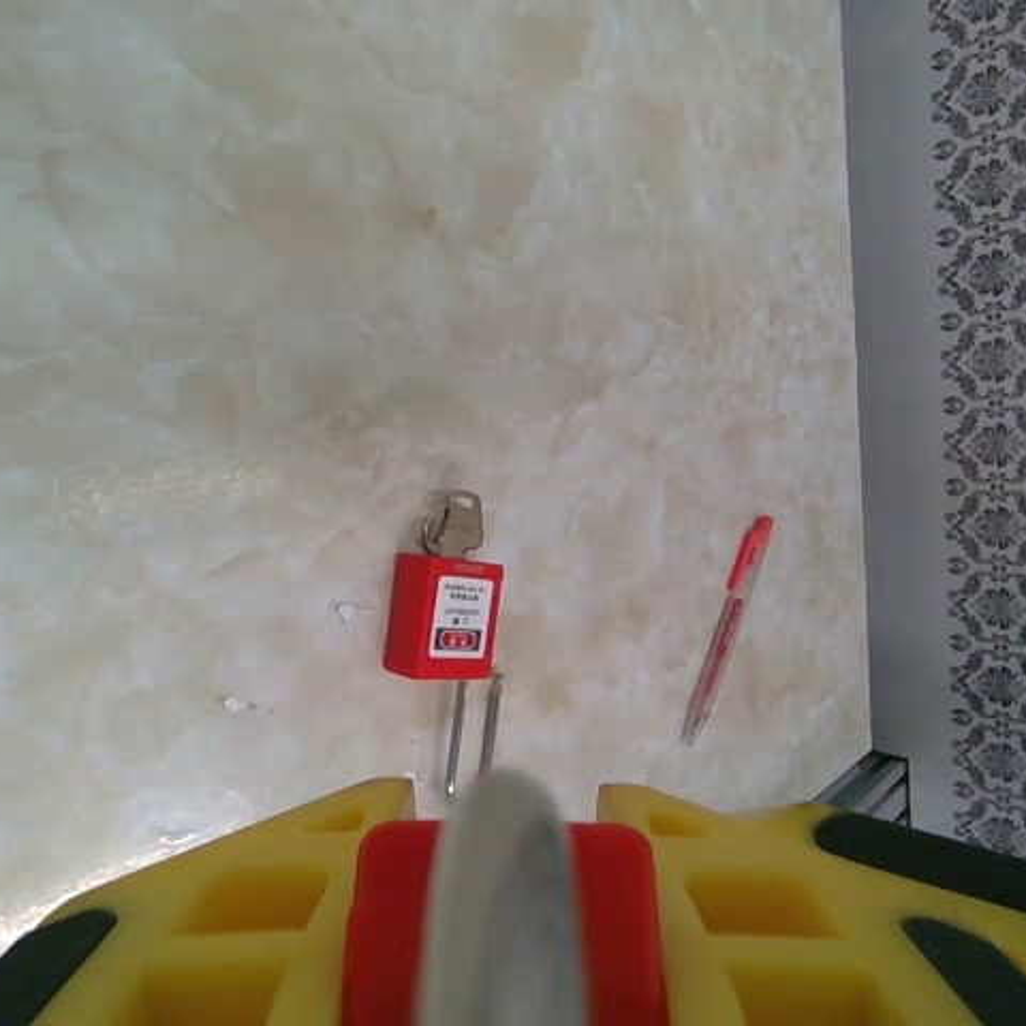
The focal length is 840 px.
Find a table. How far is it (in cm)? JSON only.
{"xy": [152, 321], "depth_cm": 25.5}
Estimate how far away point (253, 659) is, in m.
0.281
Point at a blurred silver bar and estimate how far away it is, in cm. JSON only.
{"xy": [496, 885], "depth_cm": 5.5}
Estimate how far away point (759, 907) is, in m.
0.072
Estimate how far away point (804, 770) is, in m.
0.558
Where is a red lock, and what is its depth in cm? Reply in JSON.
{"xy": [390, 922], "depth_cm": 5.9}
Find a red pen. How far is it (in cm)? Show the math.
Position in the image: (727, 625)
Endpoints: (688, 743), (763, 515)
Apparent span = √((763 - 688)² + (743 - 515)²) = 240 px
Real span ≈ 14.2 cm
Distance from the camera = focal length · real span / apparent span = 840 · 14.2 / 240 = 49.7 cm
